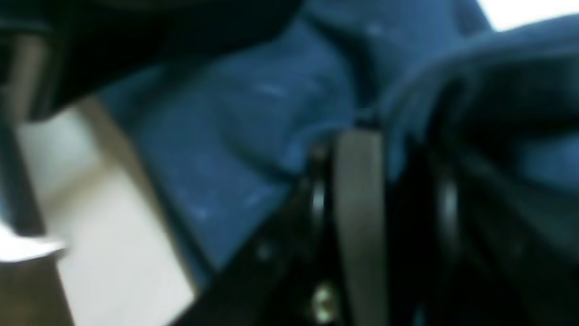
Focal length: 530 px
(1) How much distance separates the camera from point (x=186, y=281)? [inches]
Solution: 9.0 in.
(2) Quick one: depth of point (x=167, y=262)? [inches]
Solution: 9.1 in.
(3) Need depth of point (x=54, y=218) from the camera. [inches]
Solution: 9.4 in.
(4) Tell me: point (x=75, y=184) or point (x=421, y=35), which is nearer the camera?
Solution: Point (x=421, y=35).
